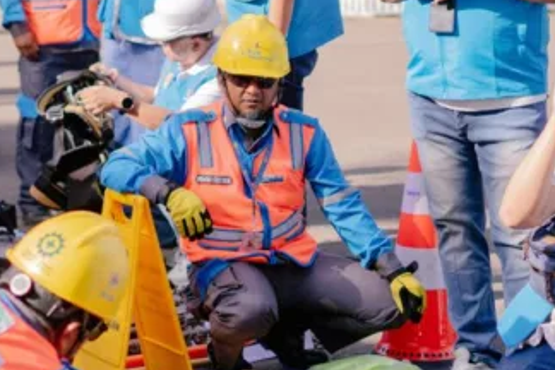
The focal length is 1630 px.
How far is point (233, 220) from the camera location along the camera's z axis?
635cm

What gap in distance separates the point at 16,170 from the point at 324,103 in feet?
12.9

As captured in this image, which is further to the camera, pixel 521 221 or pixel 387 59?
pixel 387 59

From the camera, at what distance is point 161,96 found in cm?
725

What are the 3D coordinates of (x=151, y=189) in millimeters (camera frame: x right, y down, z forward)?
(-471, 16, 6121)

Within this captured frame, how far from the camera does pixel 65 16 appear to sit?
359 inches

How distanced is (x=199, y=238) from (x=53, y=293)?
2806mm

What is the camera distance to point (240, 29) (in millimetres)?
6218

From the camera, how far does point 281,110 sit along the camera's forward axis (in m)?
6.44

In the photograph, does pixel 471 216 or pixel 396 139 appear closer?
pixel 471 216

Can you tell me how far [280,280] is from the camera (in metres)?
6.42

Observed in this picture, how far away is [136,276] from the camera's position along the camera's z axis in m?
6.21

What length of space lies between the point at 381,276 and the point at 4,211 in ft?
9.09

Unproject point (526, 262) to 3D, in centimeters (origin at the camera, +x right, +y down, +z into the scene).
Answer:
(91, 28, 594)

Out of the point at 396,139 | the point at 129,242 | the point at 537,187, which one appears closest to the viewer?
the point at 537,187

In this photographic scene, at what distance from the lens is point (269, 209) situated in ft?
20.9

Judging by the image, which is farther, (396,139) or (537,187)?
(396,139)

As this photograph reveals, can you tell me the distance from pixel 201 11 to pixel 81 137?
90 cm

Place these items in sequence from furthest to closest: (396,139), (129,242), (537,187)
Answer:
(396,139) → (129,242) → (537,187)

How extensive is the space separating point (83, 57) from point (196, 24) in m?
2.32

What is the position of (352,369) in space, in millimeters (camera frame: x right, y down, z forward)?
(276, 683, 6041)

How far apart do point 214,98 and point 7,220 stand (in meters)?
2.12

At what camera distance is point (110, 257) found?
355 cm
